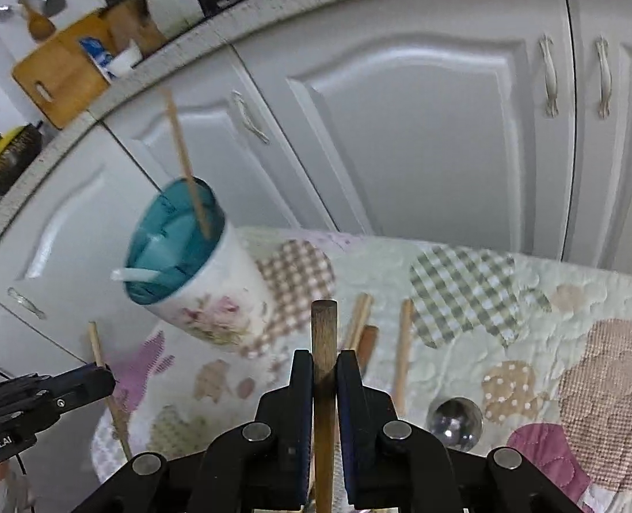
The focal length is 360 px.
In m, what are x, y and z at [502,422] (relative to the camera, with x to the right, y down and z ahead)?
(0.132, 0.116, 0.206)

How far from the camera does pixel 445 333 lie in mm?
270

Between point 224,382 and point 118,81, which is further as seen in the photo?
point 118,81

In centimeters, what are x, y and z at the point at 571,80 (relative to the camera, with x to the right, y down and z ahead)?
(29.8, -21.1, 29.8)

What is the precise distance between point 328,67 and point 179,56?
0.757 feet

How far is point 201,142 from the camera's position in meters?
0.65

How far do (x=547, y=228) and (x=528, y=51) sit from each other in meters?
0.30

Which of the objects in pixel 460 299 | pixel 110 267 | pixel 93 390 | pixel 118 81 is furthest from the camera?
pixel 110 267

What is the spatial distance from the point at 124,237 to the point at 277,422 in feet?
2.72

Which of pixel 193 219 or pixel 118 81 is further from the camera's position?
pixel 118 81

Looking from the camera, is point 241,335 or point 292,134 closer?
point 241,335

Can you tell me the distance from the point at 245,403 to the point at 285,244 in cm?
19.2

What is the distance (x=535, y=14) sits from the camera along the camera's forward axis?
260 millimetres

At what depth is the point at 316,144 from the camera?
1.824ft

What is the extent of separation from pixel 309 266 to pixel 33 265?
62.0 cm

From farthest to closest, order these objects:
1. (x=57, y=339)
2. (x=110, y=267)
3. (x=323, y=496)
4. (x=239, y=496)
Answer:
(x=110, y=267), (x=57, y=339), (x=323, y=496), (x=239, y=496)

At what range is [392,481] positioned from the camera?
6.6 centimetres

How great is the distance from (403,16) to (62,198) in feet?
2.39

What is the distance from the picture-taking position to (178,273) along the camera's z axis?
0.32m

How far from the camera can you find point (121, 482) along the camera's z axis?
2.32 inches

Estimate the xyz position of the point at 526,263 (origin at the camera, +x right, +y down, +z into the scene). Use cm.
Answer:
(18.4, 0.5, 27.1)

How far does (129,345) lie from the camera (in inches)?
31.04

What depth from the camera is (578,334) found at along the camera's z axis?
0.701ft
